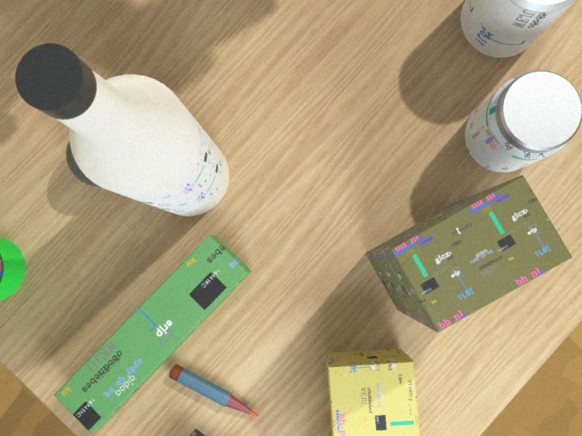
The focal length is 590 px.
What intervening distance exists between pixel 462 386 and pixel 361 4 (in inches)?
14.48

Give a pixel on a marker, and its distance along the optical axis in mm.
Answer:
(208,389), 531 mm

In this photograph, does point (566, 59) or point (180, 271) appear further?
point (566, 59)

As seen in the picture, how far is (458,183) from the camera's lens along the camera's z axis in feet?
1.807

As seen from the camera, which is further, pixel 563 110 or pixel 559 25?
pixel 559 25

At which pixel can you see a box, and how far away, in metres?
(153,333), 0.511 metres

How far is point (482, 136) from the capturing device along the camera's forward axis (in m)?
0.498

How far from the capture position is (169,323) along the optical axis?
51.1cm

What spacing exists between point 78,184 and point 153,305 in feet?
0.471

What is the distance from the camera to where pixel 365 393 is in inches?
18.52

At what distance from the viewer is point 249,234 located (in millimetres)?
554

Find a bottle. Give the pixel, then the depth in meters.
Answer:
(126,131), 0.324 meters

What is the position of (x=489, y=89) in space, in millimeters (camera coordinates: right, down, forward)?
(185, -120, 556)

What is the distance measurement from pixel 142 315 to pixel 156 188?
17.6 centimetres

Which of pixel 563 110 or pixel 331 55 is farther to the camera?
pixel 331 55

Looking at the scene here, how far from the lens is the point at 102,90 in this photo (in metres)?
0.285

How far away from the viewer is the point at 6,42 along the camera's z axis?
57.5 centimetres

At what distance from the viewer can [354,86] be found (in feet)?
1.840

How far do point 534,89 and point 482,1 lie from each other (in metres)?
0.094

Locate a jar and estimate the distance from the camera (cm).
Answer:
(524,121), 45.2 cm

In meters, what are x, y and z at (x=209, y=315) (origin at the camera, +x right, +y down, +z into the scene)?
(-0.074, 0.088, 0.537)
